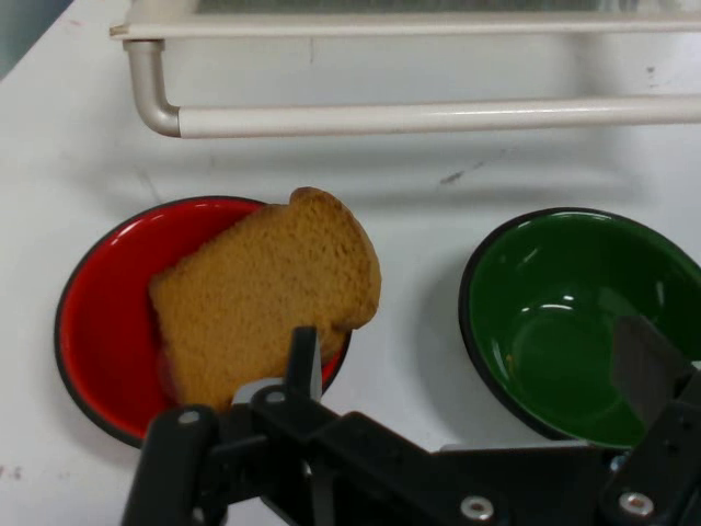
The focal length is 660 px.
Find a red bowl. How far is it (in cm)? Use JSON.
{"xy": [103, 317], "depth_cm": 37.4}
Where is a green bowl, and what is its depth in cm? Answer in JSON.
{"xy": [570, 317], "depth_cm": 43.9}
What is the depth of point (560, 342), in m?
0.432
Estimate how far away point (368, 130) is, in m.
0.368
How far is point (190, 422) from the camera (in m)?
0.125
